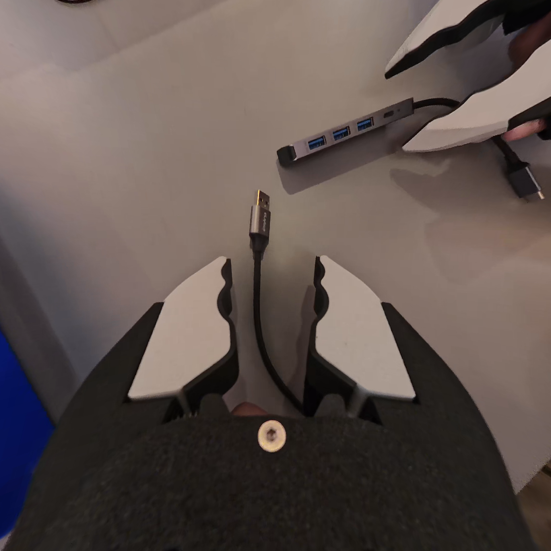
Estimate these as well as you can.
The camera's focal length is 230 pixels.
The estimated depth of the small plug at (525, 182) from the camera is 7 inches.
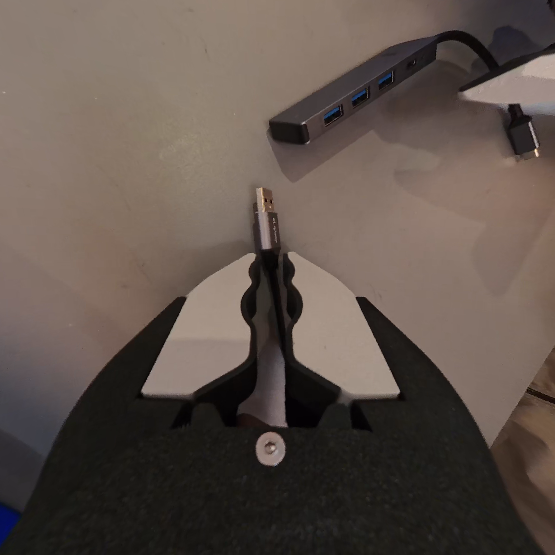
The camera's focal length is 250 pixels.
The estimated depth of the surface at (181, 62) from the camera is 5 inches.
